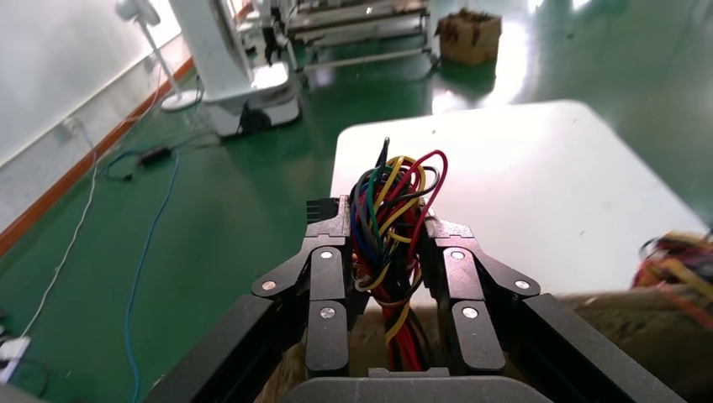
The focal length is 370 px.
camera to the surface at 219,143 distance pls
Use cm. 243.3 cm.
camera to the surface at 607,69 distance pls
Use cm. 211.6 cm.
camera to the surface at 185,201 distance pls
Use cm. 202.6 cm.
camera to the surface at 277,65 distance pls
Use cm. 239.8 cm.
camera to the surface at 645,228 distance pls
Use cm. 52.9 cm.
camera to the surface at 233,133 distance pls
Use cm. 239.9 cm.
